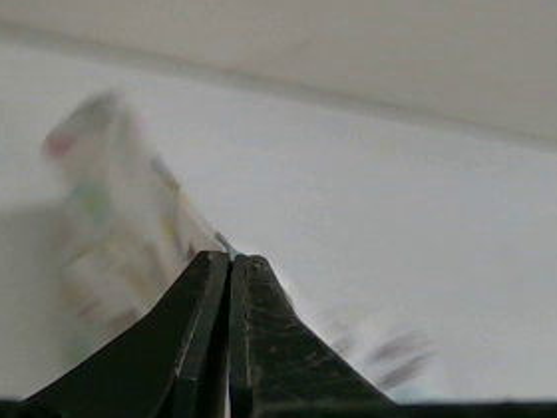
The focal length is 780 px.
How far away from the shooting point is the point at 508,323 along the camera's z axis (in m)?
0.710

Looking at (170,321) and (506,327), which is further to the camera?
(506,327)

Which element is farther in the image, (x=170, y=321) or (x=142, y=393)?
(x=170, y=321)

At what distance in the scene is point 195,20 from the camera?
1.760ft

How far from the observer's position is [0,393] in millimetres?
468

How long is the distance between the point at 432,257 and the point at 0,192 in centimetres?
37.1

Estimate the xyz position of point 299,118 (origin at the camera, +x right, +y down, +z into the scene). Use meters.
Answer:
(0.018, -0.079, 0.674)

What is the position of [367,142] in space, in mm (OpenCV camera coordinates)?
(80, -61, 708)

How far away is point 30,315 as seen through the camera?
49.5 cm

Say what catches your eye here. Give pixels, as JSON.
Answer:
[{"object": "blurred placemat", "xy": [104, 211]}]

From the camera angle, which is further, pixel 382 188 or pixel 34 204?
pixel 382 188

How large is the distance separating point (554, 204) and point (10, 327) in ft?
1.851

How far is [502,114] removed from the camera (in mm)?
715

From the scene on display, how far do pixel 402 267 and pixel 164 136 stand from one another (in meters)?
0.233

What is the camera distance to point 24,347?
1.594 feet

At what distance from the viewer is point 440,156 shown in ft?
2.462

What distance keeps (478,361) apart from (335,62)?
0.283m

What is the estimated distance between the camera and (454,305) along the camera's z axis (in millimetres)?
683
